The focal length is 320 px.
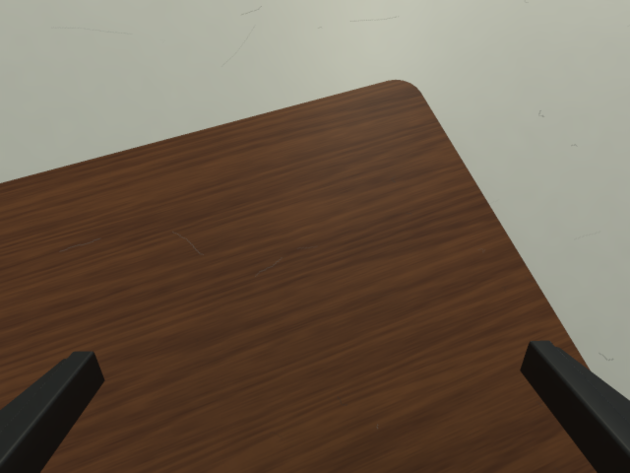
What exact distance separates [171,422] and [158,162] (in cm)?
13.2

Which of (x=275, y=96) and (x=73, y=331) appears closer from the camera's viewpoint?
(x=73, y=331)

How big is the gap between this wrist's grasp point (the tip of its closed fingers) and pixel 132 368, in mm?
105

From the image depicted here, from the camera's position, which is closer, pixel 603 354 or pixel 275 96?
pixel 603 354

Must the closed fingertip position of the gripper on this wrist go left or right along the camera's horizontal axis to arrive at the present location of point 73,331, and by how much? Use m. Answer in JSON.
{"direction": "left", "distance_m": 0.111}

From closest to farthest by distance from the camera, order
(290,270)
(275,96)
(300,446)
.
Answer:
(300,446) → (290,270) → (275,96)

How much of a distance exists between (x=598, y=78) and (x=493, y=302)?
179 mm

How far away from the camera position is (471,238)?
0.17m

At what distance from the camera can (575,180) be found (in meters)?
0.19

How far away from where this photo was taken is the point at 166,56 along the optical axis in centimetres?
21.4

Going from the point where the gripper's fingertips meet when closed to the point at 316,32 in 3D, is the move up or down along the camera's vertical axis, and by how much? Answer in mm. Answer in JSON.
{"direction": "up", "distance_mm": 174}

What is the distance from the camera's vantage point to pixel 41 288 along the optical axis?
15.7 cm

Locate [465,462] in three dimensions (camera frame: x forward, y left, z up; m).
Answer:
(0.135, -0.062, -0.094)

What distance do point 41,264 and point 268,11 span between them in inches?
8.45

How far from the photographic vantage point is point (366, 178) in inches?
7.19

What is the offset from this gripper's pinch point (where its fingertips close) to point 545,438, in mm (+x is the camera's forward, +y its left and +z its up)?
(55, -99, -54)

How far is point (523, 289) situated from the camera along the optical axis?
0.530ft

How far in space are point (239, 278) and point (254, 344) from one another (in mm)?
32

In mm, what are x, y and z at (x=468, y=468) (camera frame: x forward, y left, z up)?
(134, -63, -96)

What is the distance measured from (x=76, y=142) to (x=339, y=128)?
6.05 inches

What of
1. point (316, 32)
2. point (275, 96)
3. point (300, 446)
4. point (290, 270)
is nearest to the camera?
point (300, 446)

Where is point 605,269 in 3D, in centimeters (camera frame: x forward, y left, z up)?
(16.7, -15.0, -1.7)

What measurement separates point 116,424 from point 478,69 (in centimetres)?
28.2

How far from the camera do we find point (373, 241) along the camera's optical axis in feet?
0.56

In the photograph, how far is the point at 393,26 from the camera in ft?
0.75

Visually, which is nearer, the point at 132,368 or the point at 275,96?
the point at 132,368

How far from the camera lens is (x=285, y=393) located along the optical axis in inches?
5.61
